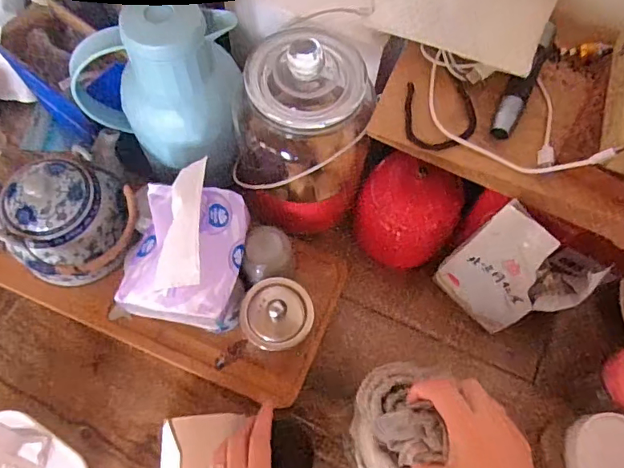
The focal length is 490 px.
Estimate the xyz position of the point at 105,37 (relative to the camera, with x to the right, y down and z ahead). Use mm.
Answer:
(-216, -206, 510)

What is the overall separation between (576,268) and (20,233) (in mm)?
622

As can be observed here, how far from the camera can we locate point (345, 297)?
0.605m

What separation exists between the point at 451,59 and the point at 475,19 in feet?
0.151

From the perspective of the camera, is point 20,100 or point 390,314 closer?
point 390,314

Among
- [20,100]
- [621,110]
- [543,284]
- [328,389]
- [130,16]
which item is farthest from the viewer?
[20,100]

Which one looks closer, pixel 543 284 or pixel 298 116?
pixel 298 116

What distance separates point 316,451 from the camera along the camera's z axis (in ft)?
1.787

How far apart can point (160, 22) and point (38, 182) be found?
20.9 centimetres

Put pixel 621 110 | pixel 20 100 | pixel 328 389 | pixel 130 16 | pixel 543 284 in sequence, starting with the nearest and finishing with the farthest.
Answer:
pixel 621 110
pixel 130 16
pixel 543 284
pixel 328 389
pixel 20 100

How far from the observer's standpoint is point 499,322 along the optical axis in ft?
1.786

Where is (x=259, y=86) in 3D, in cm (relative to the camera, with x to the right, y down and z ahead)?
(-4.9, -13.8, 45.6)

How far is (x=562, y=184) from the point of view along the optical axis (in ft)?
1.425

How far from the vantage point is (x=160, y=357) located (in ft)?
1.872

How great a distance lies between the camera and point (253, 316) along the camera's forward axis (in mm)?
502

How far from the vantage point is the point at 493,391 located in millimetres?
577

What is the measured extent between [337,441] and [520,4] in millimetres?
501

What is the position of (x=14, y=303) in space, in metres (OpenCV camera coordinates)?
(-0.362, 0.084, 0.595)

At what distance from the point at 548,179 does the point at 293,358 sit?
0.329m

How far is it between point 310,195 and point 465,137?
181 mm

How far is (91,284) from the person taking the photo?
590 mm

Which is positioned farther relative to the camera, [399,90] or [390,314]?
[390,314]

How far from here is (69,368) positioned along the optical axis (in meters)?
0.575
